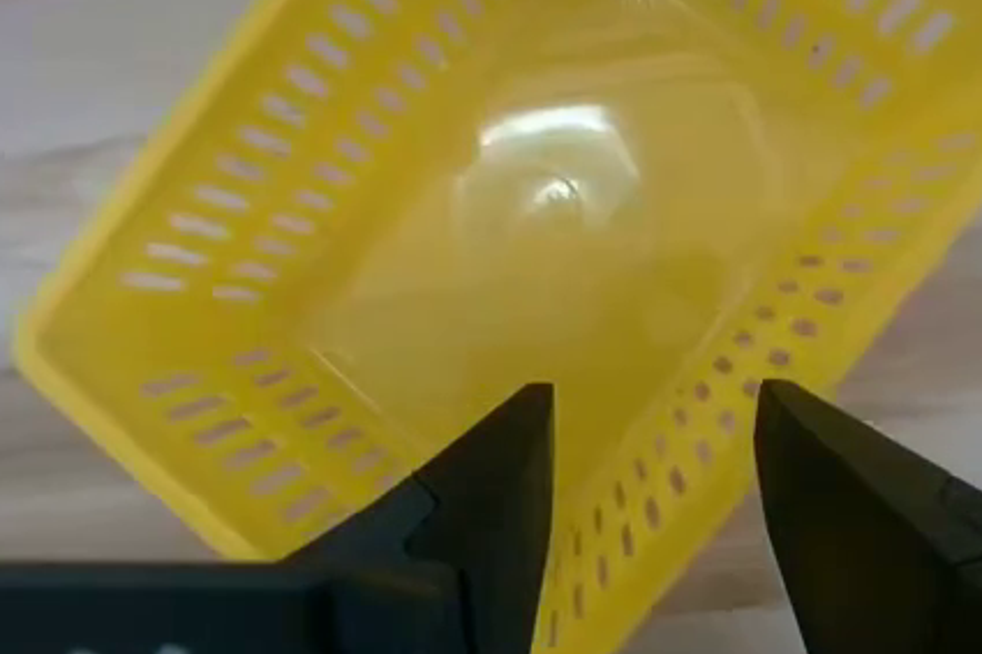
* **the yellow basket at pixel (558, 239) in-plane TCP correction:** left: 0.018 m, then up: 0.002 m
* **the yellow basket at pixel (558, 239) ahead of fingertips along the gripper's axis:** 0.079 m
